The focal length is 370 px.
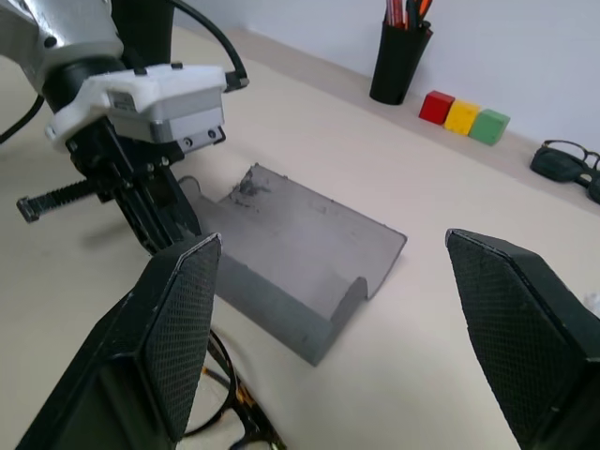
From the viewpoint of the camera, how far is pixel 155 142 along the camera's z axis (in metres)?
0.168

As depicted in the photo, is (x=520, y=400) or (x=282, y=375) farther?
(x=282, y=375)

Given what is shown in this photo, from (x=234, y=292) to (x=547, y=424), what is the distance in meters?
0.194

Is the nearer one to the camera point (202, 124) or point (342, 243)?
point (202, 124)

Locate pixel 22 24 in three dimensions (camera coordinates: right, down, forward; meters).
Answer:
(-0.144, -0.104, 0.192)

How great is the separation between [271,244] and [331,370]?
0.110m

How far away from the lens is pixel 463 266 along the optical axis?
94 millimetres

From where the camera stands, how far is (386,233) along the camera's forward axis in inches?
12.46

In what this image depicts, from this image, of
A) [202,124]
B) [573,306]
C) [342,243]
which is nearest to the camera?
[573,306]

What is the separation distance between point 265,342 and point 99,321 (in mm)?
161

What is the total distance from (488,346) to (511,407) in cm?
1.2

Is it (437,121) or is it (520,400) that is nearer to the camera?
(520,400)

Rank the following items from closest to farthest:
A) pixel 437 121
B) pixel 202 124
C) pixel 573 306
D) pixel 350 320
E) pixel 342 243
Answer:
1. pixel 573 306
2. pixel 202 124
3. pixel 350 320
4. pixel 342 243
5. pixel 437 121

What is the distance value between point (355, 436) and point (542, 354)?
142 mm

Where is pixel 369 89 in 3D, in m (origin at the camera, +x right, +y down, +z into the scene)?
(0.132, -0.236, 0.651)

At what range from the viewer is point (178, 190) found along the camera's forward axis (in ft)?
0.749

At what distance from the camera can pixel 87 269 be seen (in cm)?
23.8

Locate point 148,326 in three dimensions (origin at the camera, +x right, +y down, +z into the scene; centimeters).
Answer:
(-2.4, 1.7, 6.1)

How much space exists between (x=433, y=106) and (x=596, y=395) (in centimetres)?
59.2

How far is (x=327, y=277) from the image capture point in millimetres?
266

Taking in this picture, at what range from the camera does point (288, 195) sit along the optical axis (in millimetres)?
339

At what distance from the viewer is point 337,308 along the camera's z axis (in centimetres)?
22.9

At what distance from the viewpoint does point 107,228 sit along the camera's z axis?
27.2cm
